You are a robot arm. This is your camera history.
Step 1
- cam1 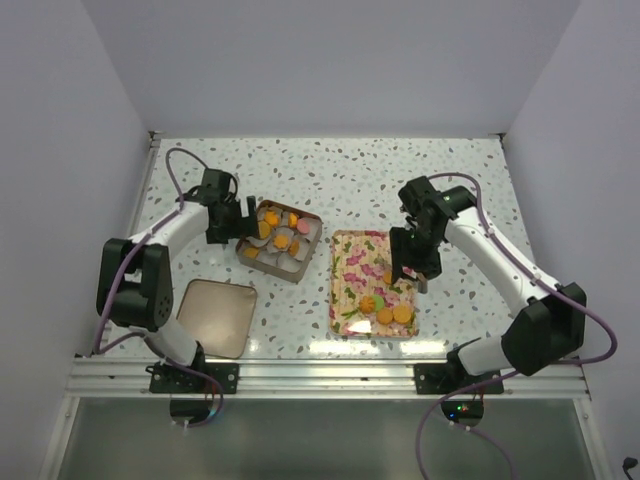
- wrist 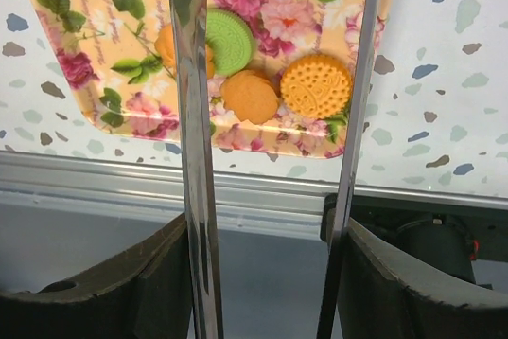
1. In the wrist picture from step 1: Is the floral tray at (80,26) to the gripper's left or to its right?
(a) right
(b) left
b
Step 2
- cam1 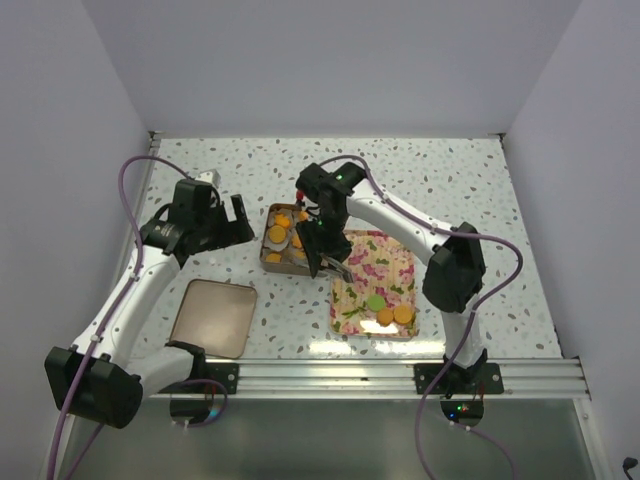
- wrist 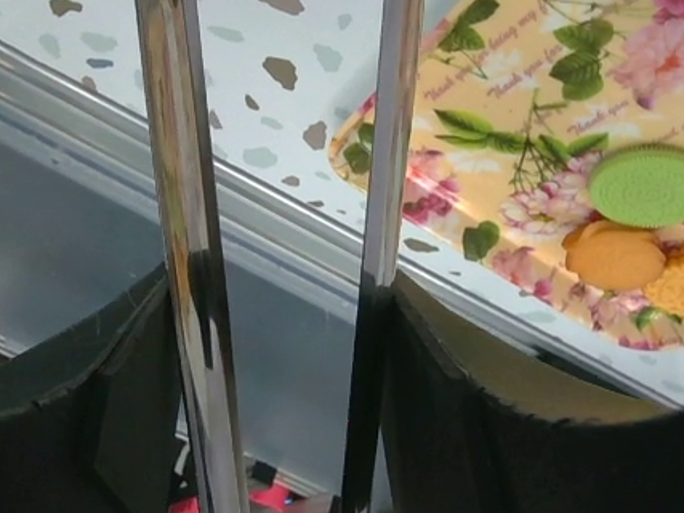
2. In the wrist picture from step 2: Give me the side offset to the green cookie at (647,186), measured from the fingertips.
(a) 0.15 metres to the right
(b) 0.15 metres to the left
a
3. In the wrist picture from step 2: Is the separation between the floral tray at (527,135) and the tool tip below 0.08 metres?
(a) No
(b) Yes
a
